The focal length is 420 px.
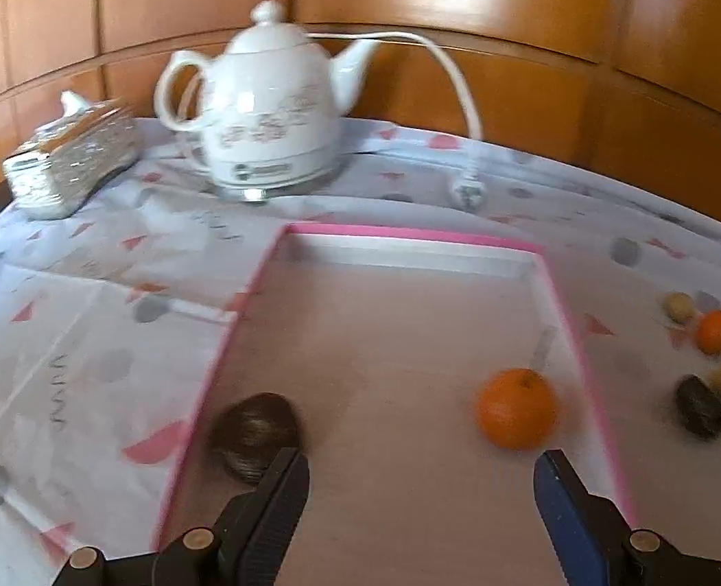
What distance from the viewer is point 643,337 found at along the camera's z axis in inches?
10.31

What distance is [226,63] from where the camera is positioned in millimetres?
351

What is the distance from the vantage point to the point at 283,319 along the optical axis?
0.864ft

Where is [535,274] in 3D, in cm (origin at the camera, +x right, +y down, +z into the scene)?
(12.4, -1.5, 28.3)

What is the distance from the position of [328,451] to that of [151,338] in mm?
149

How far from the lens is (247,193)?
408mm

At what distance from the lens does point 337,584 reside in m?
0.14

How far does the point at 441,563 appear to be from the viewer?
0.478ft

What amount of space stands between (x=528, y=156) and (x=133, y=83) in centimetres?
62.7

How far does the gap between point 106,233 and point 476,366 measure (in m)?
0.38

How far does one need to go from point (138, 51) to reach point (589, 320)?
0.73 meters

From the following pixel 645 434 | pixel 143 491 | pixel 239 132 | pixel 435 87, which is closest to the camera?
pixel 143 491

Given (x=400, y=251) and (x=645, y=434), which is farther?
(x=400, y=251)

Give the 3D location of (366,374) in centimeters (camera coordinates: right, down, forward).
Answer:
(0.3, 4.5, 22.9)

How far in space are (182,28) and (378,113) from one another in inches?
13.35

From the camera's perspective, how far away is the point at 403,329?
10.11 inches

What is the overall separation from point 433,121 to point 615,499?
1.519 ft

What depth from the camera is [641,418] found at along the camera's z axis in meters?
0.20

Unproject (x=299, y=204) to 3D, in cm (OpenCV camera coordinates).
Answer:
(-5.6, -8.1, 37.5)

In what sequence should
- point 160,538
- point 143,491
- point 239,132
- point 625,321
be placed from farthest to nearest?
point 239,132 → point 625,321 → point 143,491 → point 160,538

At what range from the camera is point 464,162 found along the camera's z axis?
1.517ft

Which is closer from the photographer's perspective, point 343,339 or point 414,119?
point 343,339

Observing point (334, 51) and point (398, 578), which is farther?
point (334, 51)
